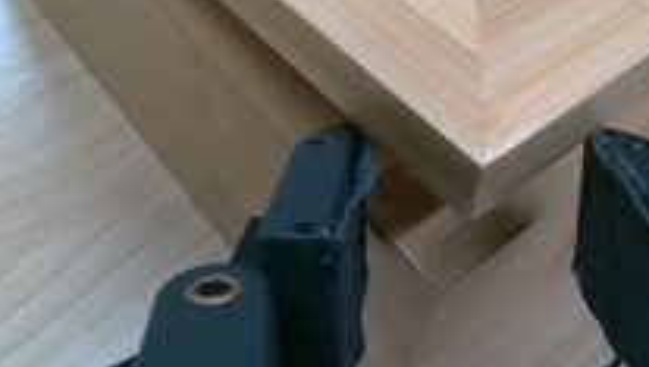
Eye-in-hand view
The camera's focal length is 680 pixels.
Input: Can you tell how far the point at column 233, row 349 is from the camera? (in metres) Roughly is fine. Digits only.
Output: 0.06
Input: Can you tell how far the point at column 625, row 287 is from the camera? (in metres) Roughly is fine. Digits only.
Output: 0.08
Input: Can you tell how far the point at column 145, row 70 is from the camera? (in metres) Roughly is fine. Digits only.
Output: 0.17
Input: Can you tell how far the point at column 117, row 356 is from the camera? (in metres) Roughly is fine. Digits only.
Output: 0.17
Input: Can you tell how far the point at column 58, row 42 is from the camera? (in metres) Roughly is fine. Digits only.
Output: 0.23
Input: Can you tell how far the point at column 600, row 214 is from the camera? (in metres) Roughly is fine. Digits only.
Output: 0.09
